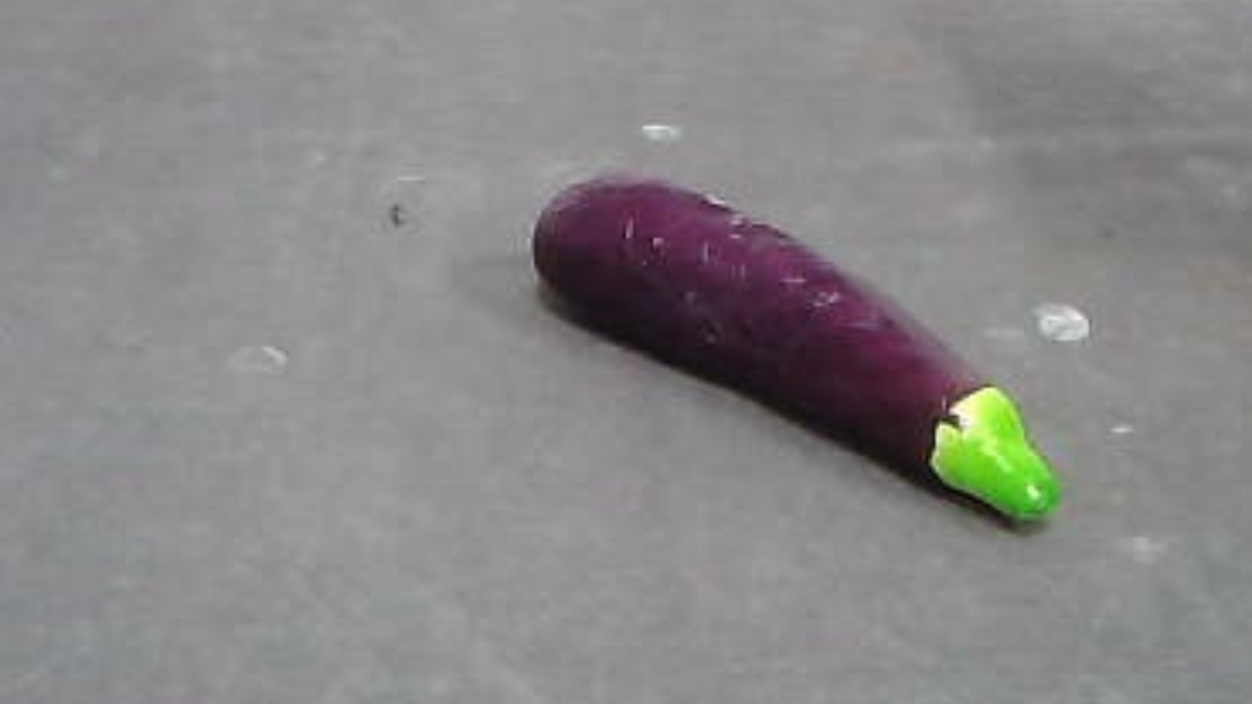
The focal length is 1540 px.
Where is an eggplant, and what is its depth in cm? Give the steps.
Position in the image: (777, 331)
Edge pixels: (774, 409), (839, 271)
Span in pixels = √((839 - 774)² + (409 - 271)²) = 153 px
Actual span ≈ 3.9 cm
Depth = focal length × actual span / span in pixels = 1540 × 3.9 / 153 = 39.3 cm
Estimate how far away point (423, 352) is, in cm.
42.6
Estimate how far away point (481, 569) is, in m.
0.345
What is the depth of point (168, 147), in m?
0.540
